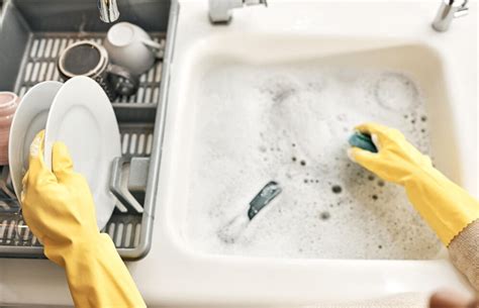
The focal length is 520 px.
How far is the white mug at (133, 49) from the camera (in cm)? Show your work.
Edge pixels: (107, 32), (154, 61)
Physical span ≈ 11.6 cm
Span in pixels = √((154 - 107)² + (61 - 32)²) = 55 px
Distance = focal length × physical span / span in pixels = 520 × 11.6 / 55 = 109.7 cm
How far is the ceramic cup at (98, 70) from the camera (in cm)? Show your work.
Edge pixels: (60, 52), (137, 88)
Physical span ≈ 17.1 cm
Span in pixels = √((137 - 60)² + (88 - 52)²) = 85 px
Distance = focal length × physical span / span in pixels = 520 × 17.1 / 85 = 104.6 cm
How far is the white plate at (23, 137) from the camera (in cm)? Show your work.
Edge pixels: (60, 82), (17, 199)
Physical span ≈ 20.3 cm
Span in pixels = √((60 - 17)² + (199 - 82)²) = 125 px
Distance = focal length × physical span / span in pixels = 520 × 20.3 / 125 = 84.4 cm
